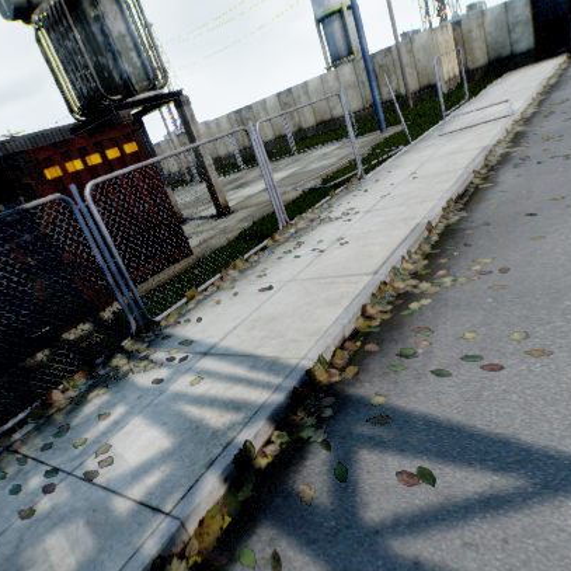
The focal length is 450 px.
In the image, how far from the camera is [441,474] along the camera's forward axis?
283 centimetres

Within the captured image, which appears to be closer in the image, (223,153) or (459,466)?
(459,466)

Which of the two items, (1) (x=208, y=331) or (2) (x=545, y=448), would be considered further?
(1) (x=208, y=331)

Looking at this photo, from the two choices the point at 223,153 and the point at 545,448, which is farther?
the point at 223,153

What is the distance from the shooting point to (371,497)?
9.30 feet

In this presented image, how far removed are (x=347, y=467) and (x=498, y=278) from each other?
9.72 feet

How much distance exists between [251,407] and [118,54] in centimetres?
1037

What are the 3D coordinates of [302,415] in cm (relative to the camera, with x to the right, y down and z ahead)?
(14, 113, 382)

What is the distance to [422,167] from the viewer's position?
418 inches

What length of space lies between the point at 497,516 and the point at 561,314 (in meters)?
2.22

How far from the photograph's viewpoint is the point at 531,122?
40.3 feet

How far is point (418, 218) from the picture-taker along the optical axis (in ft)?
23.6

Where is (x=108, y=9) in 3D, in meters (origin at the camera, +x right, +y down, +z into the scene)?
(-4.27, -6.62, 10.96)

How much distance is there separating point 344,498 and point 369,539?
13.7 inches

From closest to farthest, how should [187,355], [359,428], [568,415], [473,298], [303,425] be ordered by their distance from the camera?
[568,415]
[359,428]
[303,425]
[473,298]
[187,355]

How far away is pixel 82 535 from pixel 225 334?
2762mm

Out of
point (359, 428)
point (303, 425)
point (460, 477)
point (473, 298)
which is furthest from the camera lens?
point (473, 298)

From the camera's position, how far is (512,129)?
475 inches

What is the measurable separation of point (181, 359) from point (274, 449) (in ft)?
6.24

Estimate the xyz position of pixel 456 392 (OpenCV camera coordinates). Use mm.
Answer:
(1326, 837, 3499)

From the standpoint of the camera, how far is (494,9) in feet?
87.6

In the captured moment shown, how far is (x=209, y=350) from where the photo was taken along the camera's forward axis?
519 centimetres

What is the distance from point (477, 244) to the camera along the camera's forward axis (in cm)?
600
